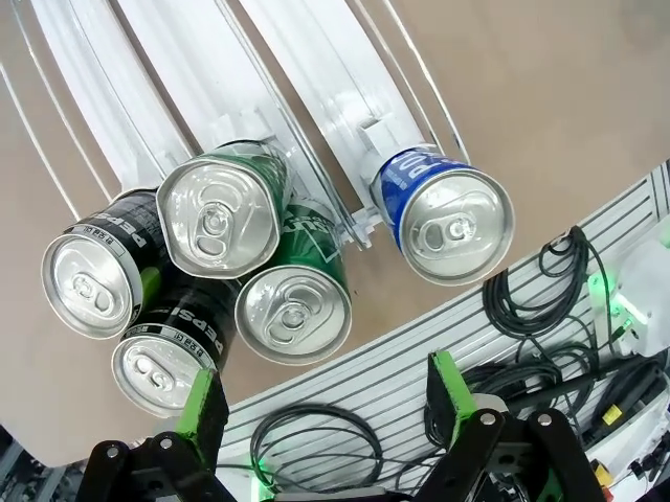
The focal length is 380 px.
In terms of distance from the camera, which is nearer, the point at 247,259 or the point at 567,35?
the point at 247,259

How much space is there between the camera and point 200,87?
9.59 inches

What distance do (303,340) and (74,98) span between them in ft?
0.863

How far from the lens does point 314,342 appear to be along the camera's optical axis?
16.8cm

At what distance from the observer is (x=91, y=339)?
32.2 centimetres

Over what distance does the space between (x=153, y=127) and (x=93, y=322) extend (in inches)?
6.37

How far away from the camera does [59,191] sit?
0.269m

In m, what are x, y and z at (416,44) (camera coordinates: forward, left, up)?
(0.247, -0.061, 0.156)

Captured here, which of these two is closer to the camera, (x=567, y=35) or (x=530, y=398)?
(x=567, y=35)

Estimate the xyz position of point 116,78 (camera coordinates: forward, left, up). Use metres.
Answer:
(0.234, 0.166, 0.135)

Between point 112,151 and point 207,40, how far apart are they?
11.2cm

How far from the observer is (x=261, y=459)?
57.2 centimetres

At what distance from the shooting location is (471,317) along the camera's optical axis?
1.645ft

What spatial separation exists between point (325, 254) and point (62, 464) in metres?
0.577

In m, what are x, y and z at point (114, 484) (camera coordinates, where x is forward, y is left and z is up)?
(0.077, 0.060, -0.062)

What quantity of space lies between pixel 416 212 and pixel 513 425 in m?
0.087

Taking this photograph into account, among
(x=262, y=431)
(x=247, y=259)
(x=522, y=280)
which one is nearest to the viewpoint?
(x=247, y=259)

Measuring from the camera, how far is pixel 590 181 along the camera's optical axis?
0.953 ft

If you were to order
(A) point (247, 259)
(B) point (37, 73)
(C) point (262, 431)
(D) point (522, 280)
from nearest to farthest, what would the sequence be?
(A) point (247, 259) → (B) point (37, 73) → (D) point (522, 280) → (C) point (262, 431)

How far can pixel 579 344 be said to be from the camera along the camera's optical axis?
0.530m

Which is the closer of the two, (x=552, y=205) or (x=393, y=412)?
(x=552, y=205)

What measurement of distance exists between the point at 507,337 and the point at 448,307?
0.120 m

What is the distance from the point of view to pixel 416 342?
0.511 metres
